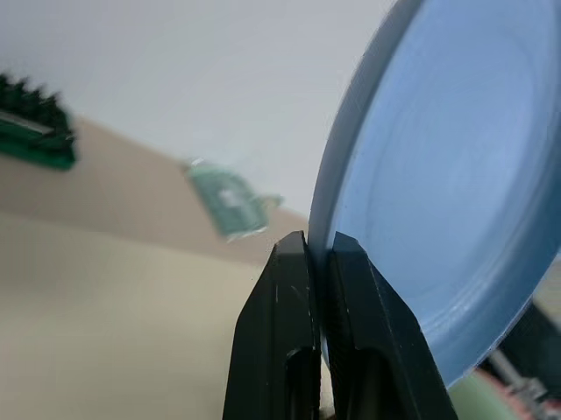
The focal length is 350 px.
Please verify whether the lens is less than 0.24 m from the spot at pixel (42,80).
No
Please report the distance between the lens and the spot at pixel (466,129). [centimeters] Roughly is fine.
13 cm
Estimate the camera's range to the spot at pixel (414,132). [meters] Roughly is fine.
0.11 m
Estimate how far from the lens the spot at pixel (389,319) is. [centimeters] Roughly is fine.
7 cm
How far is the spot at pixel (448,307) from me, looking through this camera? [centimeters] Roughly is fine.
18 cm
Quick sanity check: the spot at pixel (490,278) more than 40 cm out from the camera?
No
